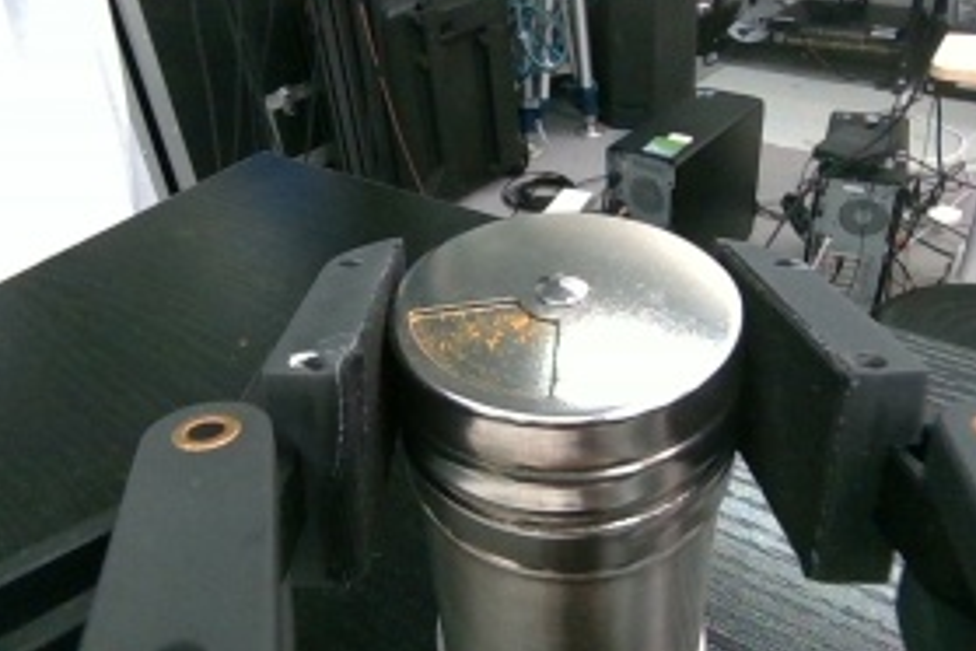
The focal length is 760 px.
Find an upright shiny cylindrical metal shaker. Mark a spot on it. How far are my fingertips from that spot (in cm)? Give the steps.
Where the fingertips would meet: at (549, 301), depth ≈ 11.2 cm
Upright shiny cylindrical metal shaker: at (564, 418), depth ≈ 6.7 cm
Ahead = object depth - fingertip depth = 6.7 - 11.2 = -4.5 cm
Right of the fingertips ≈ -0.2 cm
Down from the fingertips ≈ 0.8 cm
Distance = √(ahead² + right² + down²) = √((-4.5)² + (-0.2)² + 0.8²) = 4.6 cm
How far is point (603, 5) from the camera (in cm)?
231.2
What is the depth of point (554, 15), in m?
2.21
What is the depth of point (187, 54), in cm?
180.6
